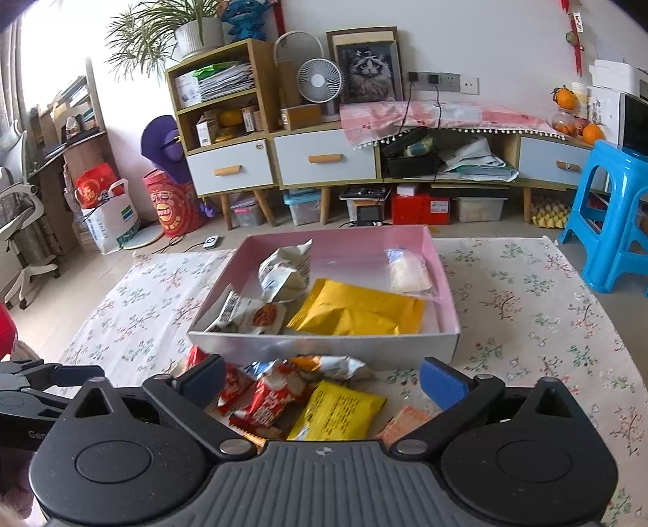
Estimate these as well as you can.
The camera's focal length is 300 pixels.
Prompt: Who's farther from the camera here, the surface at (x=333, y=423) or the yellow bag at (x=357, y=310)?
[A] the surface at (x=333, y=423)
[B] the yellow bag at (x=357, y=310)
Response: B

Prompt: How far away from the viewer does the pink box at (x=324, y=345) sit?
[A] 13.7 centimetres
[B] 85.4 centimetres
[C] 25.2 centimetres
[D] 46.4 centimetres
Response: C

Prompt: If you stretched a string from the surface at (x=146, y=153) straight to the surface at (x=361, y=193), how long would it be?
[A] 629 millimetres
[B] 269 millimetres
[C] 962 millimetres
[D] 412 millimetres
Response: C

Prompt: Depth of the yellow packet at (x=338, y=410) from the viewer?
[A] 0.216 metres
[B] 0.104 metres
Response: A

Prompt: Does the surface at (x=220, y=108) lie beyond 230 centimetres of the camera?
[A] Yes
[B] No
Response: B

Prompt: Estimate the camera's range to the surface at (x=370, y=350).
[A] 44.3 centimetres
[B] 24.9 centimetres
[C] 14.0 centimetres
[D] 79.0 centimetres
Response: B

